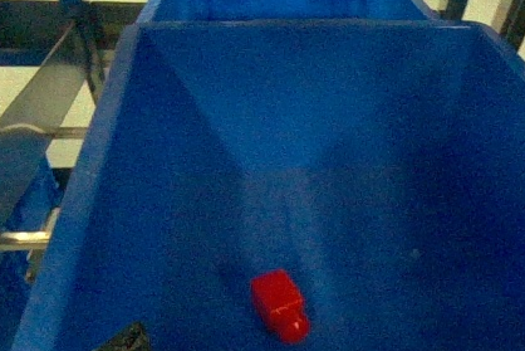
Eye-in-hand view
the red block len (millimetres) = 63
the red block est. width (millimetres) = 39
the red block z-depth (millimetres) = 402
